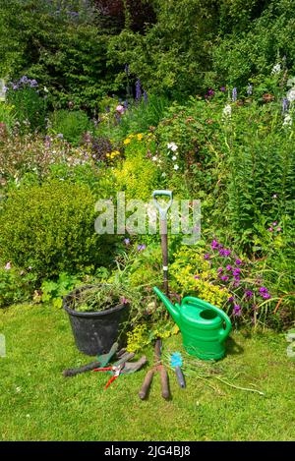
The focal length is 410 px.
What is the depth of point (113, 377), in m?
3.13
